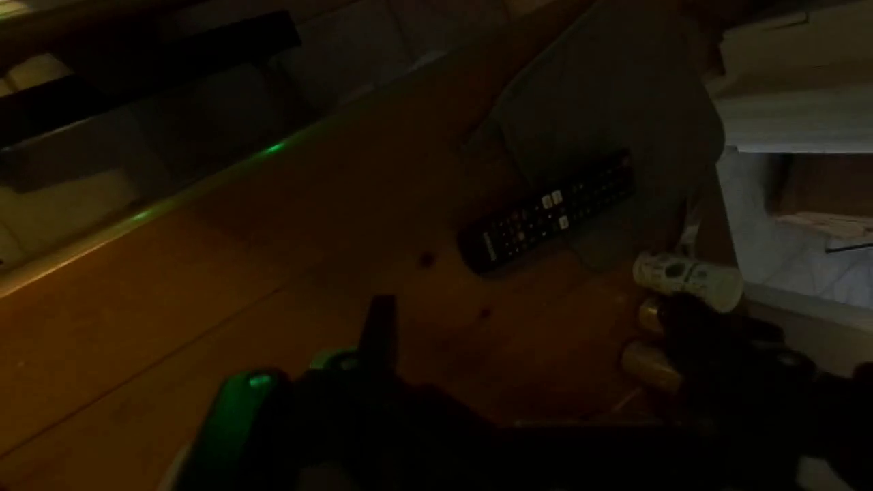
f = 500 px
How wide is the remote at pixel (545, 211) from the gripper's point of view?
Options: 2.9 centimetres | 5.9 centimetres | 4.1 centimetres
4.1 centimetres
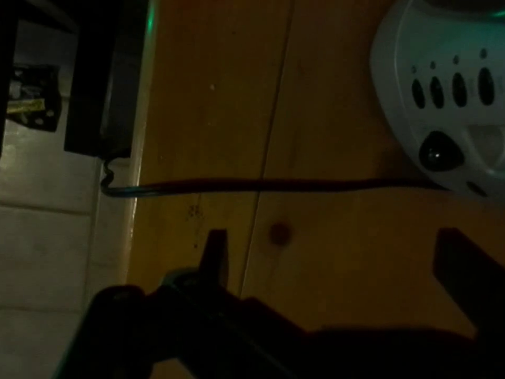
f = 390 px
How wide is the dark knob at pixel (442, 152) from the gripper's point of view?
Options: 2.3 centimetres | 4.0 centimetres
2.3 centimetres
